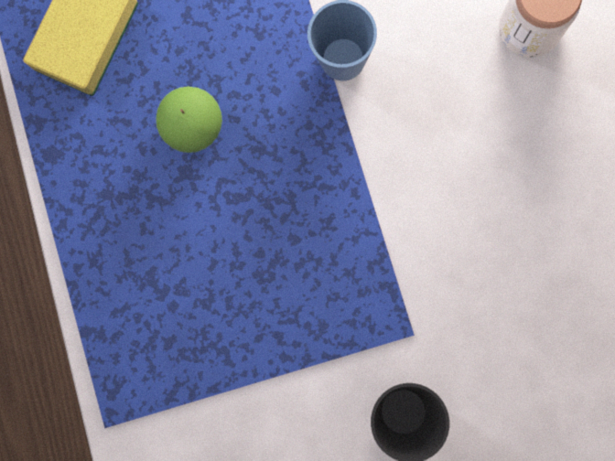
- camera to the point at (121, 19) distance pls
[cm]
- 92.3 centimetres from the camera.
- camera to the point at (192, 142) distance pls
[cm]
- 88.3 centimetres from the camera.
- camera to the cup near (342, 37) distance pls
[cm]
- 92.9 centimetres from the camera.
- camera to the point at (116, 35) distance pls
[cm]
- 93.0 centimetres from the camera.
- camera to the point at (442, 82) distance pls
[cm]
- 92.9 centimetres from the camera.
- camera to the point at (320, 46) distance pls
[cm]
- 90.9 centimetres from the camera.
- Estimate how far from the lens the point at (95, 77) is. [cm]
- 92.4 centimetres.
